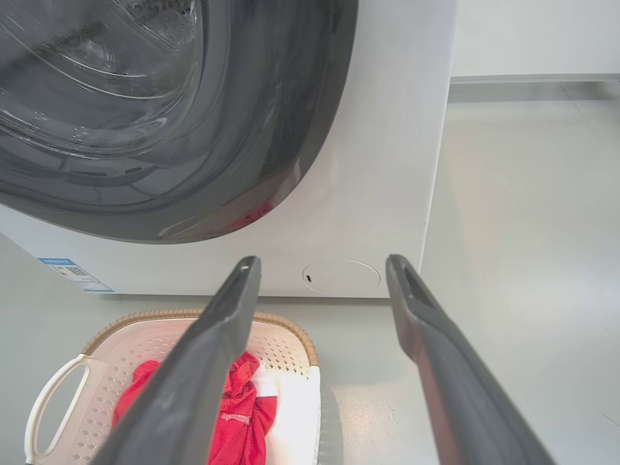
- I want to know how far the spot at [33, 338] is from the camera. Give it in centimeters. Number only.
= 62.7
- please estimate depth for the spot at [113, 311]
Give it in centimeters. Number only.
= 63.2
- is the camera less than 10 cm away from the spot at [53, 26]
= no
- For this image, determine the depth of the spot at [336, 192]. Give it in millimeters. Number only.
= 348
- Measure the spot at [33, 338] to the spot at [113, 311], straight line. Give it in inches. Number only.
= 6.6
